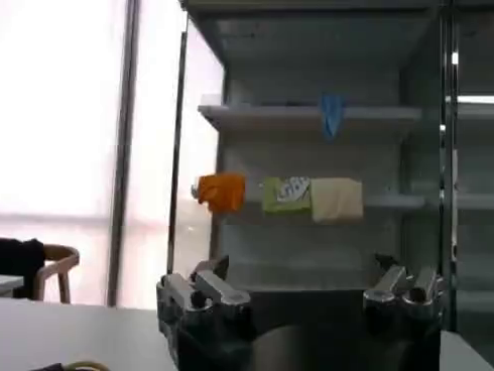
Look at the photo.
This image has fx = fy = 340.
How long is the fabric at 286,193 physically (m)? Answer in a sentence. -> The object referred to as the fabric at 286,193 is roughly 0.18 m long.
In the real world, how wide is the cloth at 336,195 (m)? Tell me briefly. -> The true width of the cloth at 336,195 is 0.18 m.
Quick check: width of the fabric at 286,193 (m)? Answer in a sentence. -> The real width of the fabric at 286,193 is roughly 0.13 m.
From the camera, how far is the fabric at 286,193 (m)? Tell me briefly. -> The camera depth at the fabric at 286,193 is 1.27 m.
